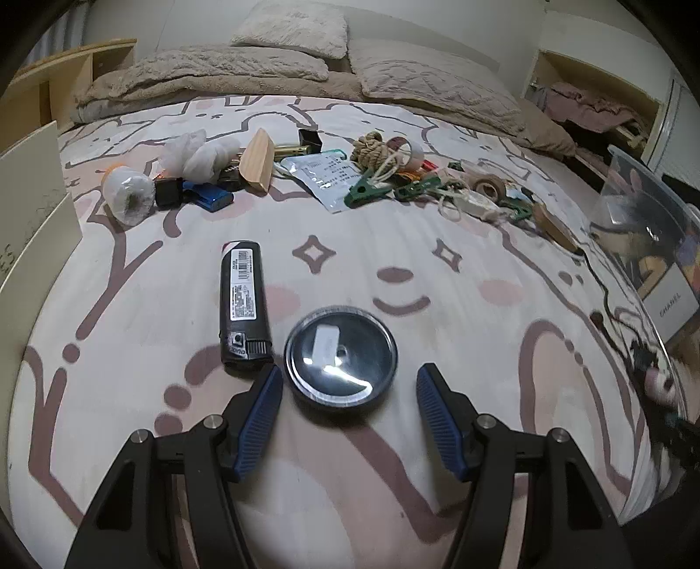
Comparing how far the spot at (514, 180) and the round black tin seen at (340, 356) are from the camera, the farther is the spot at (514, 180).
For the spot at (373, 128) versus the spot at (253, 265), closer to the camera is the spot at (253, 265).
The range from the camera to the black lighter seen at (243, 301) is 12.4 cm.
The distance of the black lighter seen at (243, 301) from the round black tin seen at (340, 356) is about 5.5 cm.
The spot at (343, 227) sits 19.2 cm from the camera.
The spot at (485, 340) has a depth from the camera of 14.2 cm.
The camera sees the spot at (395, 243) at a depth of 18.9 cm.
